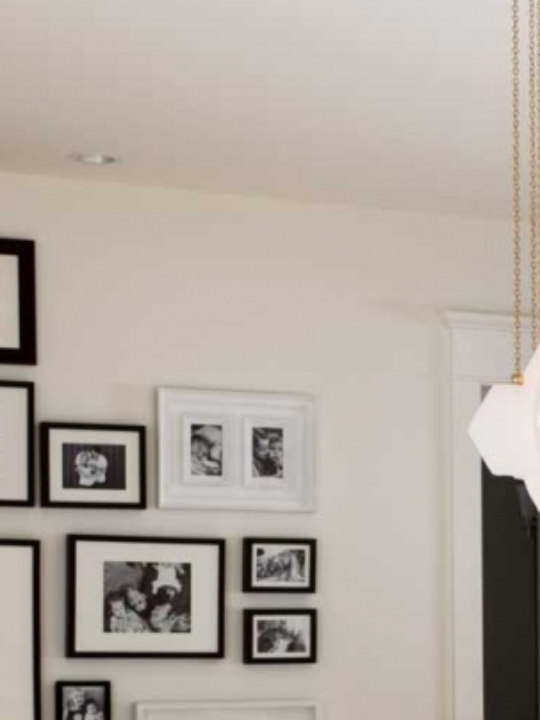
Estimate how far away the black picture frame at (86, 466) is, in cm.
552.0
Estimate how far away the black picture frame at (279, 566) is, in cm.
577.3
